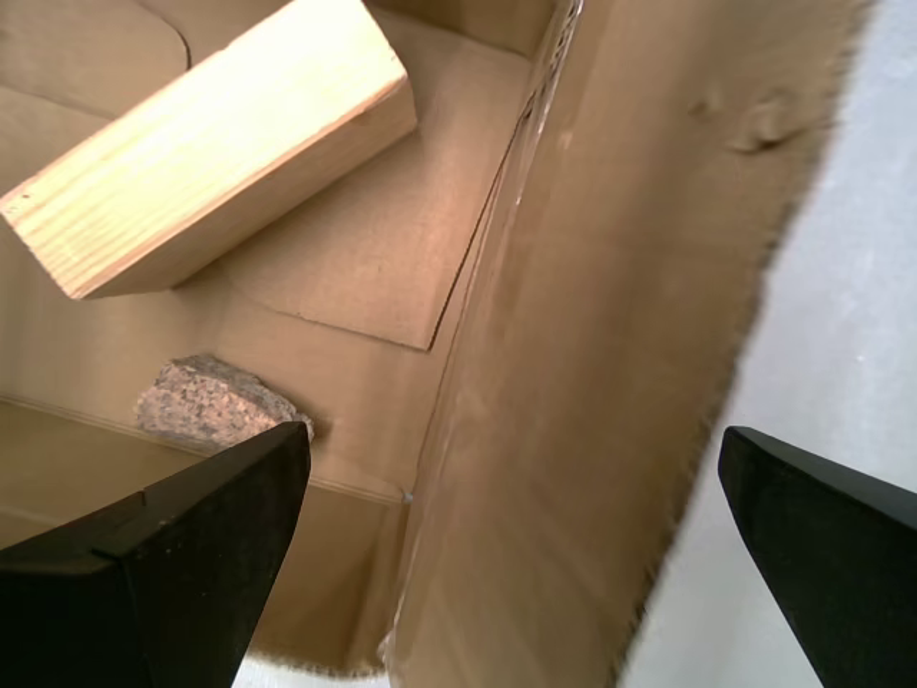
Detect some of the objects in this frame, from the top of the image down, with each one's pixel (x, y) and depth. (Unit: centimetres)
wooden block: [315, 89], 16.5 cm
brown cardboard box: [499, 490], 11.2 cm

